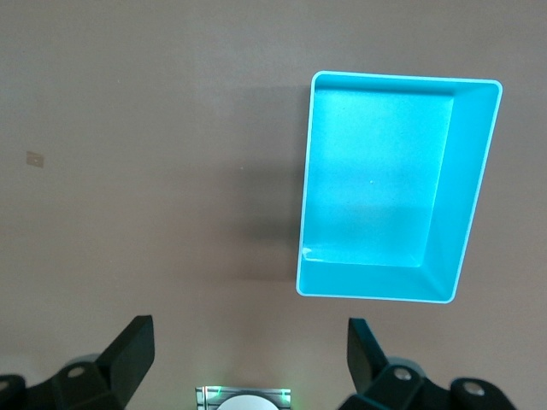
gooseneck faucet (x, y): not found
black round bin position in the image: not in the image
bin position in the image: <467, 196>
